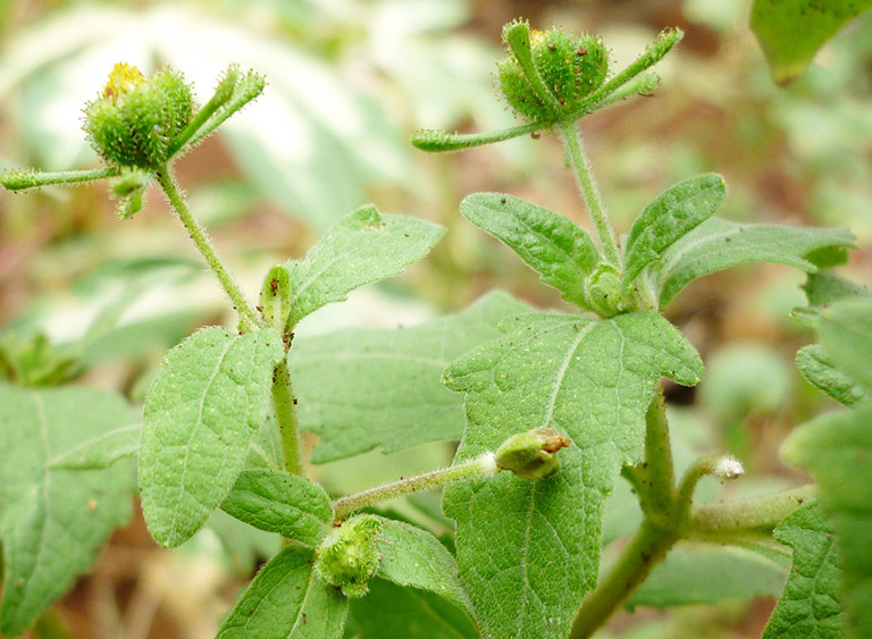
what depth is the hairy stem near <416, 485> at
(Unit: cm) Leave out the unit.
11.1
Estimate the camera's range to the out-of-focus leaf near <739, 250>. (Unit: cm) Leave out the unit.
12.1
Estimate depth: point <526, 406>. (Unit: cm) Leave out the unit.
11.1
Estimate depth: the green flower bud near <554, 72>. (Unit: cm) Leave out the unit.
12.0
